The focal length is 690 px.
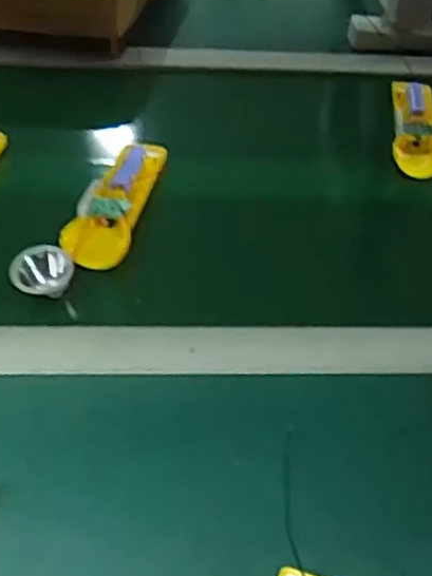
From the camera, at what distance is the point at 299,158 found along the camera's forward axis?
1.209 meters

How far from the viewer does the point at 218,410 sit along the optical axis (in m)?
0.472

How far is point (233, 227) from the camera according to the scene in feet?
4.478

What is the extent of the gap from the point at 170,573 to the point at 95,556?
4.6 cm

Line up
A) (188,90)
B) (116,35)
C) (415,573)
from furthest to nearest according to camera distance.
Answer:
(188,90) > (116,35) > (415,573)

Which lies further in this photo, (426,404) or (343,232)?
(343,232)

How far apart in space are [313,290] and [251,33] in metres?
0.470

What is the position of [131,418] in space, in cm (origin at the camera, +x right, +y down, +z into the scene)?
(-5.6, 8.8, 47.5)

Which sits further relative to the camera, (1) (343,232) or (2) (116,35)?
(1) (343,232)

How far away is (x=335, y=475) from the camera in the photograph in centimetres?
44.1

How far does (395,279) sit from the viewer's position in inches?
44.04

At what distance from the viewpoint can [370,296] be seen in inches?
46.22

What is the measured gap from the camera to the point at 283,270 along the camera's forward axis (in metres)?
1.317

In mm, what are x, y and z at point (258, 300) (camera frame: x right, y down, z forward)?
(85, 24, 1373)

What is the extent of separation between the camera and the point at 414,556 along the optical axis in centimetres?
41.2

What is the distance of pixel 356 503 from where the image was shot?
0.431 m

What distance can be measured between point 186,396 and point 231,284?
91.7 cm

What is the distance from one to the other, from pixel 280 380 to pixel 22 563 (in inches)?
7.71

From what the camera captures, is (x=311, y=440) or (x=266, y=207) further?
(x=266, y=207)

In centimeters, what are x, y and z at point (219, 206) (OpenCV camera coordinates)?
(0.7, -16.2, 137.0)

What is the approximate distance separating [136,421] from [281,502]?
11.3 centimetres

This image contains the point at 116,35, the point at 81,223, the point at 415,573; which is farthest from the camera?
the point at 116,35

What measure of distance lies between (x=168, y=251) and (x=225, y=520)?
1048mm
